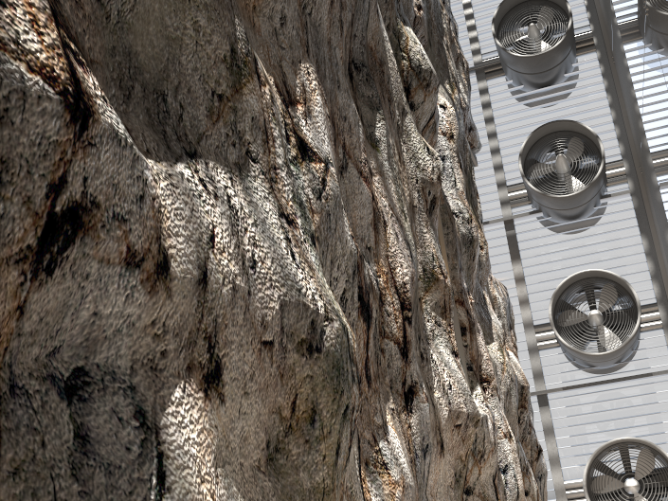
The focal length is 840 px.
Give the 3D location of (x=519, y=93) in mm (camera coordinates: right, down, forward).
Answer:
(4032, -3411, 18234)

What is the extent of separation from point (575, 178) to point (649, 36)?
495cm

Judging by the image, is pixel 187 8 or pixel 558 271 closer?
pixel 187 8

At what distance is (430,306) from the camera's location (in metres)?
7.48

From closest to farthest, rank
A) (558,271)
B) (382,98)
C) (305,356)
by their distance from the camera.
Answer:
(305,356)
(382,98)
(558,271)

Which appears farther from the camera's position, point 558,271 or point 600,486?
point 558,271

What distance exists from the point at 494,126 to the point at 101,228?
16.4 metres

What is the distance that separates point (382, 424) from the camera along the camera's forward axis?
5.14 m

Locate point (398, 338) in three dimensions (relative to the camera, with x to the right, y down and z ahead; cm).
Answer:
(46, 62, 591)

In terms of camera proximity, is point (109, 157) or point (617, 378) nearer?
point (109, 157)

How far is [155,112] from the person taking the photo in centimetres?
325

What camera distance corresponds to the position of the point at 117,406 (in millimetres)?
2504

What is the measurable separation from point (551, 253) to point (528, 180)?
1603 millimetres

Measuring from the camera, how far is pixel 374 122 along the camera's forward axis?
691 centimetres

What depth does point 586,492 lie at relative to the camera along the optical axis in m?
14.2

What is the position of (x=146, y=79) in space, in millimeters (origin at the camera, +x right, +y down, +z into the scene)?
(-720, -658, 3259)

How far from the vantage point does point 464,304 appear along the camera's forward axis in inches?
381

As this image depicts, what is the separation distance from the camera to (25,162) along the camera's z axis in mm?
2156

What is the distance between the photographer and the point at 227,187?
11.5ft

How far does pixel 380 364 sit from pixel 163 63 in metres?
2.83

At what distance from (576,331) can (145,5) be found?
43.6 feet

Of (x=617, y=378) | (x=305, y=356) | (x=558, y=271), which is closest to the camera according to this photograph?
(x=305, y=356)

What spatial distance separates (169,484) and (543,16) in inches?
658
